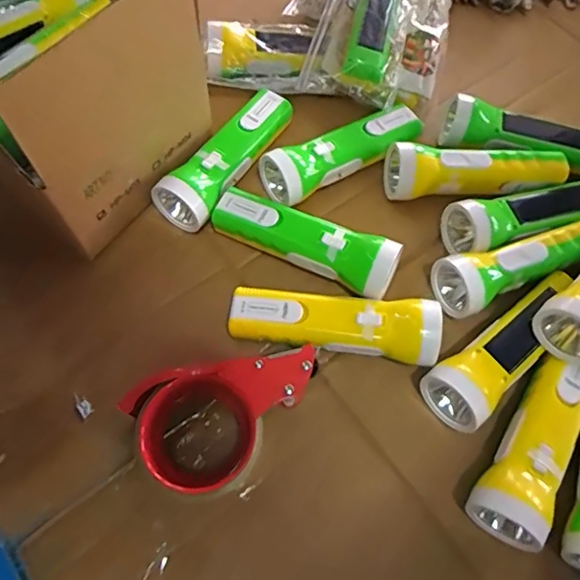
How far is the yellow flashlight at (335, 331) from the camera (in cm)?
42.0
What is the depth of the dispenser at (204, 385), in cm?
37.6
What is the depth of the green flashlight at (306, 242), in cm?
45.1
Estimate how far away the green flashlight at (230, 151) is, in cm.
48.7
